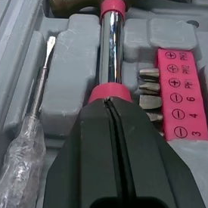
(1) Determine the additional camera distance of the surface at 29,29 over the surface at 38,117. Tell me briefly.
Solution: by 2.5 centimetres
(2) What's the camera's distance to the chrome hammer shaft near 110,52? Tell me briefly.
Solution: Estimated at 13.3 centimetres.
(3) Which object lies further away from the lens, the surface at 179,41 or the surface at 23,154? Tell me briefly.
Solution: The surface at 179,41 lies farther out.
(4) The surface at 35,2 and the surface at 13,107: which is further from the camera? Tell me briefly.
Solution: Looks like the surface at 35,2.
